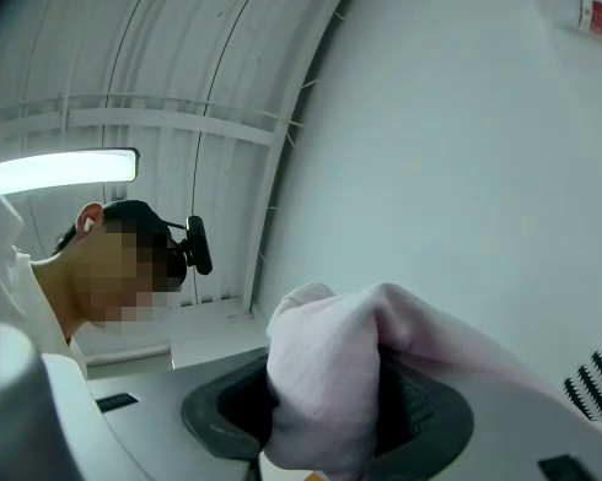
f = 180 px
How far away does the surface at (430, 103) sit from the point where this was shot? Give it in millimetres.

602

The surface at (365, 263) is how far from the surface at (451, 150)? Give it in millimetres.

653

Which is closest to the camera between the surface at (198, 102) and the surface at (365, 263)?

surface at (365, 263)

At what distance from the camera does the surface at (444, 114) appear? Give it in millimetres.

561

